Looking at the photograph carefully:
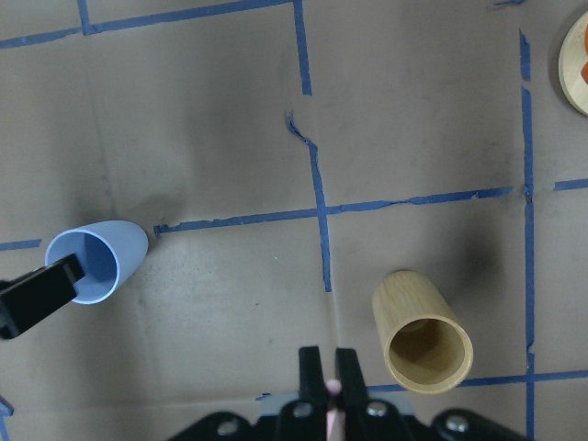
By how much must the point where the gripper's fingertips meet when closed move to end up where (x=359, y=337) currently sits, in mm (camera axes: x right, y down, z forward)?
(65, 91, 375)

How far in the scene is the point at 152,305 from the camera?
546mm

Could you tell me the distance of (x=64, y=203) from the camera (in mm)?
526

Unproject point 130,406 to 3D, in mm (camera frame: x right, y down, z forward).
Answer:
(-231, 258, 579)

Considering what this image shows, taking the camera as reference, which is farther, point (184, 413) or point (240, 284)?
point (184, 413)

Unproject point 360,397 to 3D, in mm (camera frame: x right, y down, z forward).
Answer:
(17, 52, 122)

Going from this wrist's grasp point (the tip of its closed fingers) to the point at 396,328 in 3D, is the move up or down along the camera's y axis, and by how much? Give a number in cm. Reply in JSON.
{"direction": "down", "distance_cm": 4.3}

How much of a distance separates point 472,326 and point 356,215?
0.20m

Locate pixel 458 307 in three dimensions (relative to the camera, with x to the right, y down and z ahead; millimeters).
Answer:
(194, 109, 517)

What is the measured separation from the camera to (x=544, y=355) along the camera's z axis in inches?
20.53

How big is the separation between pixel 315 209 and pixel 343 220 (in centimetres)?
3.5

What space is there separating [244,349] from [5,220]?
346 mm

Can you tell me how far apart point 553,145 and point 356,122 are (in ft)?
0.72

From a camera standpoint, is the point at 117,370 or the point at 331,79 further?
the point at 117,370

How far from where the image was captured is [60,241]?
430 millimetres

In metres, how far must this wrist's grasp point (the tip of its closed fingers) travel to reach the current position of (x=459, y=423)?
0.06

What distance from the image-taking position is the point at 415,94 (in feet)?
1.54

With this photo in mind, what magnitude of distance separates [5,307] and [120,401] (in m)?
0.35

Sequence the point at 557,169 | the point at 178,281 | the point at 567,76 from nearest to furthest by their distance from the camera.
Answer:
the point at 567,76
the point at 557,169
the point at 178,281

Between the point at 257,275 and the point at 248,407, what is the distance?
0.19 meters

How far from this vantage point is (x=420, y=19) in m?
0.46

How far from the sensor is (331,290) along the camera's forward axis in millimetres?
524

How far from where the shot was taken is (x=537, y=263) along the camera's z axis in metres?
0.50

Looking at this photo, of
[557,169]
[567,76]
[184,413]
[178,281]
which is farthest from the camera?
[184,413]

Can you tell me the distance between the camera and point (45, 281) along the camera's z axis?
0.34 metres

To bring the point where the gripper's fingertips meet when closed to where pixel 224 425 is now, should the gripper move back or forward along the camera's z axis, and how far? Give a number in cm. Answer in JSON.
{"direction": "back", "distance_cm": 5.7}

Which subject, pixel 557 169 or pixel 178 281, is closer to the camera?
pixel 557 169
